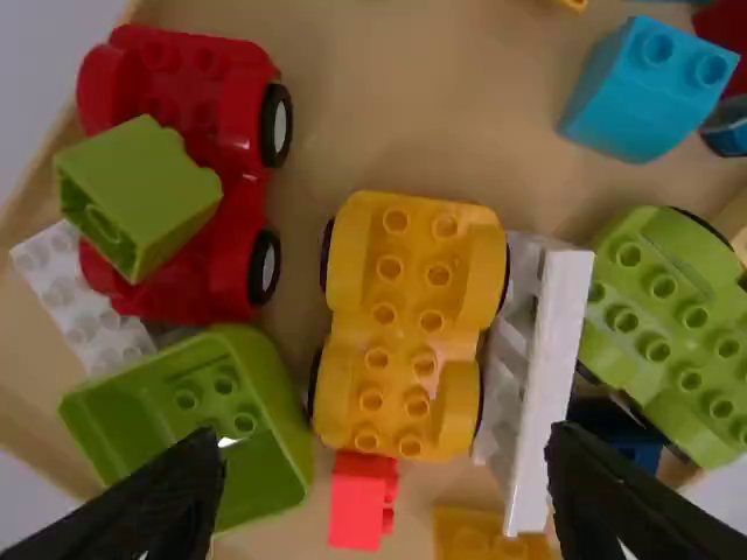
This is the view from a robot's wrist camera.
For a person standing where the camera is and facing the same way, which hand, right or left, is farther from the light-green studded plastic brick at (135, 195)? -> right
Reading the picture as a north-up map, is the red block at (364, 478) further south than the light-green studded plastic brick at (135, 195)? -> yes
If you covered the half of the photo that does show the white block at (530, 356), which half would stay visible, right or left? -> left
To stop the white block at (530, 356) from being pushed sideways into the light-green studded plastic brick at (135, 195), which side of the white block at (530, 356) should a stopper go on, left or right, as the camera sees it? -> left
